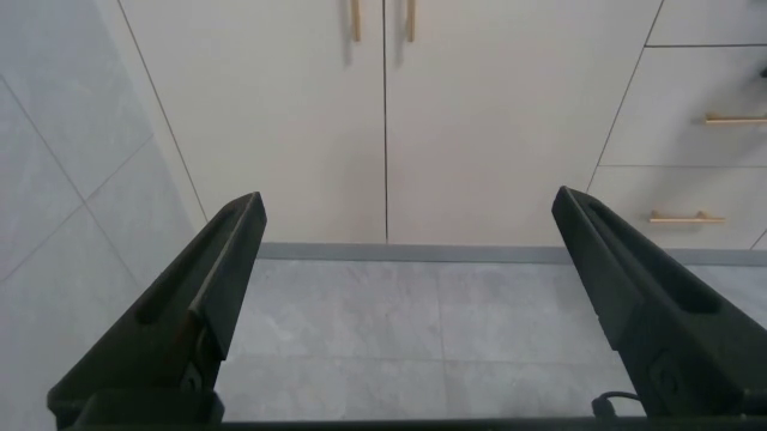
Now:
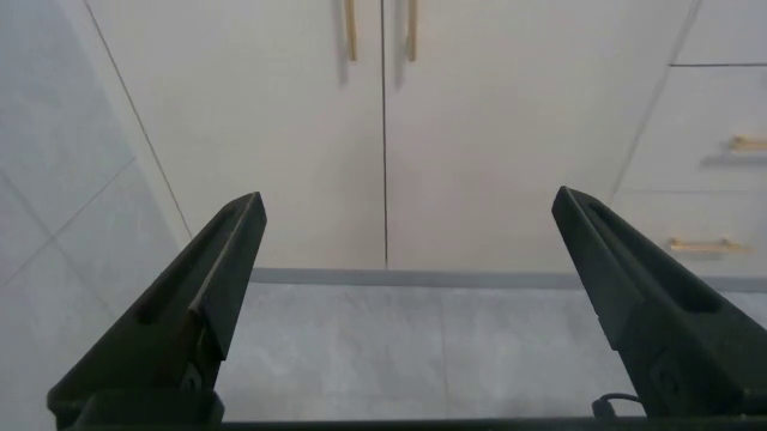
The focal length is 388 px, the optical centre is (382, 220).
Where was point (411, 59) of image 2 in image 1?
[410, 39]
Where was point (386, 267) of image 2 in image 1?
[387, 241]
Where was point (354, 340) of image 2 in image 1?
[356, 310]
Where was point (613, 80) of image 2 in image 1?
[593, 60]
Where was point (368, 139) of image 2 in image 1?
[370, 116]
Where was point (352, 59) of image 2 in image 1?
[356, 39]
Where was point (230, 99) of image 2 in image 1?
[243, 79]
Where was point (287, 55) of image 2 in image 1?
[296, 37]
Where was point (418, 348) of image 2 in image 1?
[417, 317]
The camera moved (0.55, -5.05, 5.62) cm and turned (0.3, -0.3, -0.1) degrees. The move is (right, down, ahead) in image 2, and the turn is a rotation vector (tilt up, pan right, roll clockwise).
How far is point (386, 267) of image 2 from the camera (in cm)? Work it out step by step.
In image 1: (387, 241)
Lens distortion: small
Corrected for the turn = (387, 241) rotated by (-0.3, 0.3, 0.1) degrees = (389, 243)
Parallax in y = 243 − 267 = -24 px
Pixels from centre = 243 − 220 = 23 px
Depth = (focal length × move down − pixels from centre × move ahead) ÷ parallax = (388 × (-5.05) − 23 × 5.62) ÷ (-24) = (-1959.4 − 129.26) ÷ (-24) = -2088.66 ÷ (-24) = 87.0 cm
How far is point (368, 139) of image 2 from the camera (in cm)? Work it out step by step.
In image 1: (370, 116)
Lens distortion: small
Corrected for the turn = (370, 116) rotated by (-0.3, 0.3, 0.1) degrees = (372, 118)
Parallax in y = 118 − 139 = -21 px
Pixels from centre = 118 − 220 = -102 px
Depth = (focal length × move down − pixels from centre × move ahead) ÷ parallax = (388 × (-5.05) − (-102) × 5.62) ÷ (-21) = (-1959.4 − (-573.24)) ÷ (-21) = -1386.16 ÷ (-21) = 66.0 cm
